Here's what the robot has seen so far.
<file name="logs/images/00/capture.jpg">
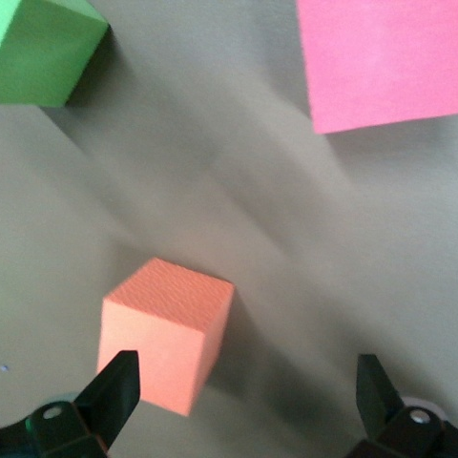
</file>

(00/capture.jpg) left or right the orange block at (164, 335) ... Left
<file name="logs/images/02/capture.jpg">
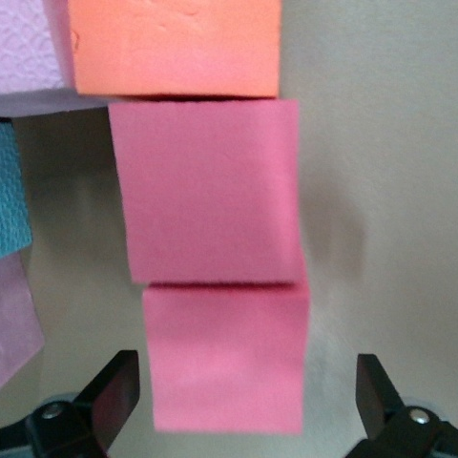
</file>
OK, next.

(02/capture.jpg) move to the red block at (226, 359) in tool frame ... Left by 1 cm, then up by 2 cm, then back by 3 cm
